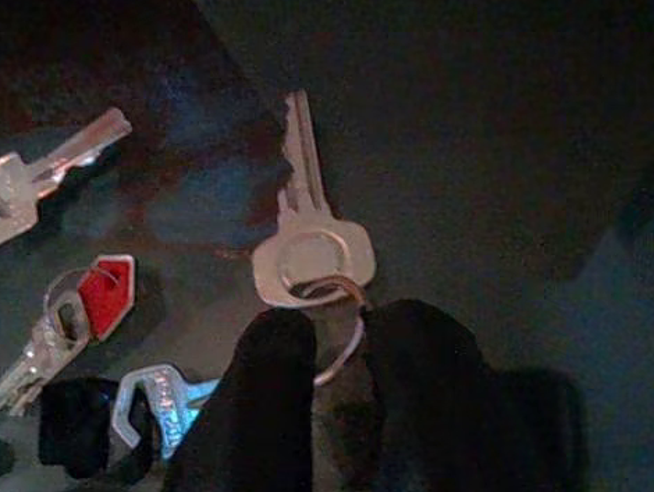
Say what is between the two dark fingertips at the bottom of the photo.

A metal ring, which passes through the head of a key, is between the fingertips.

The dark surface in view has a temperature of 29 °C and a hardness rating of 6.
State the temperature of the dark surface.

The dark surface has a temperature of 29 °C.

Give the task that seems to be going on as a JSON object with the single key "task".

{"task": "picking up a key by its ring"}

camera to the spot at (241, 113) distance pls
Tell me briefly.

About 15.0 centimetres from the camera.

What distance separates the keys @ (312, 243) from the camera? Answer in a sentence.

It's about 13.0 centimetres away.

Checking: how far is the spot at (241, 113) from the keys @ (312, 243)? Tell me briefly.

Best guess: 4.4 centimetres.

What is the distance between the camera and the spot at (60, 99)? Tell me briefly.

Close to 17.0 centimetres.

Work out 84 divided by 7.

84 divided by 7 is 12.

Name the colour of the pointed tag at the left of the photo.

The pointed tag is red.

